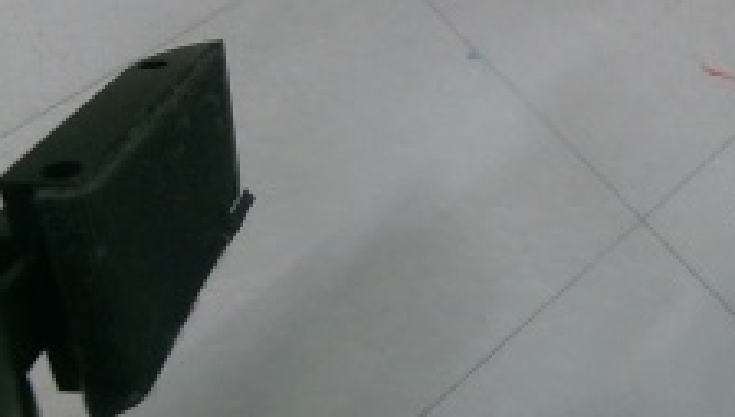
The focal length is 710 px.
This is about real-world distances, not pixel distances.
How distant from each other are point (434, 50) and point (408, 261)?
48mm

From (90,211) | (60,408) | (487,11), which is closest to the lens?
(90,211)

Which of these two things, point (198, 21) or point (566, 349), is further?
point (198, 21)

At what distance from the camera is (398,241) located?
13.7 cm

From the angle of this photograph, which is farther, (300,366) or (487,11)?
(487,11)

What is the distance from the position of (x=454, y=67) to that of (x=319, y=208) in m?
0.04

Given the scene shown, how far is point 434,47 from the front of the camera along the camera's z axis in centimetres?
15.3

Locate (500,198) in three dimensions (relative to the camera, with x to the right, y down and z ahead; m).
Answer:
(0.027, -0.002, 0.140)

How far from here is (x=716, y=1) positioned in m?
0.16

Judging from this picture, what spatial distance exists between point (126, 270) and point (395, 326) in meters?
0.06

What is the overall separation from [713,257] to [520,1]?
0.230ft

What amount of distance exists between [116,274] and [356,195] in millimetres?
67

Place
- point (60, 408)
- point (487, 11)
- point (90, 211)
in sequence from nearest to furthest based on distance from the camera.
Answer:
point (90, 211), point (60, 408), point (487, 11)

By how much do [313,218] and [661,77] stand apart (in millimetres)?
81

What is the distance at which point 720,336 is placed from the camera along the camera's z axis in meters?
0.13

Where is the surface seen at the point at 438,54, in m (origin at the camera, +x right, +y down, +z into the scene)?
(0.016, -0.034, 0.153)

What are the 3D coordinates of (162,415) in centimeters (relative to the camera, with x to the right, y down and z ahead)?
(-3.4, 3.4, 12.6)

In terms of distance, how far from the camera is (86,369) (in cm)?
8.1

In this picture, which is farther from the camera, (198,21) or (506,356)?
(198,21)

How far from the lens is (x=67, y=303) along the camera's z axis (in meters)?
0.08

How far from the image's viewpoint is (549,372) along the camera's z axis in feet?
0.42

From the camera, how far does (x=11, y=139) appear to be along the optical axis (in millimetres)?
147

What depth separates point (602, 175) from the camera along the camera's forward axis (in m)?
0.14
